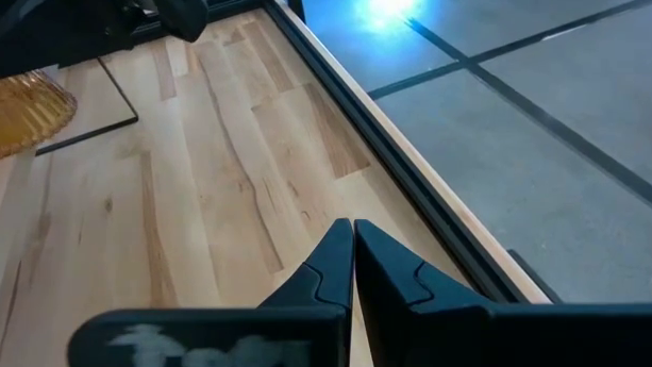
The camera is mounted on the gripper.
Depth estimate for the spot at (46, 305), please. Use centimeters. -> 29.9 centimeters
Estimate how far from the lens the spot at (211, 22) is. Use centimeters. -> 63.3 centimeters
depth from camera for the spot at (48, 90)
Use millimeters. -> 227 millimeters
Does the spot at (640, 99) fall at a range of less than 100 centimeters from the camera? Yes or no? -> no
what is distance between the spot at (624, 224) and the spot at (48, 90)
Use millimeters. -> 1599 millimeters
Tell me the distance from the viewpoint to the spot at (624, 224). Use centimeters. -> 121.1 centimeters
